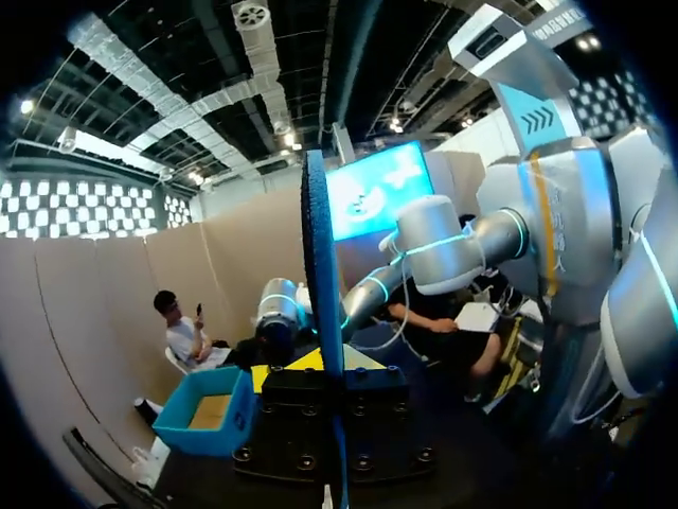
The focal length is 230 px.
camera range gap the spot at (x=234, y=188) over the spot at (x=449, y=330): 20 feet
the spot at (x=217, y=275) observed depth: 8 feet
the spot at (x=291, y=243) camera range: 8 feet
